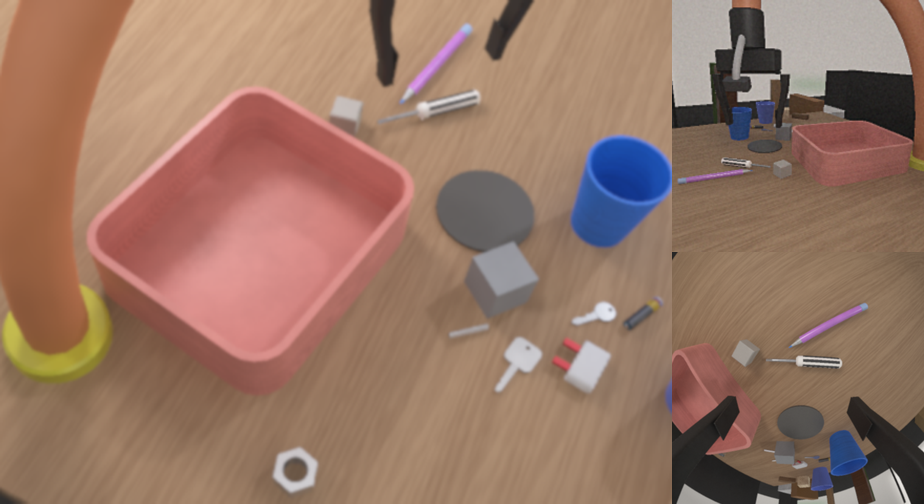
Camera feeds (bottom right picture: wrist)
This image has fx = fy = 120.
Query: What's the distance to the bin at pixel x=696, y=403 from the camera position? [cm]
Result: Estimated at 22.1 cm.
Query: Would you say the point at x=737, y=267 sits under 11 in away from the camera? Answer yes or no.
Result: yes
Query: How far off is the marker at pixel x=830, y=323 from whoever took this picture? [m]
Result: Approximately 0.154 m.
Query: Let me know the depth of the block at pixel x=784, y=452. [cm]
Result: Approximately 22.7 cm.
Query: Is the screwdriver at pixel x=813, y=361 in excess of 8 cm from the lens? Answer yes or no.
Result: yes
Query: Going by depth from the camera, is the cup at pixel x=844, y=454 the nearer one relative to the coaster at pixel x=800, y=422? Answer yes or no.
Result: yes
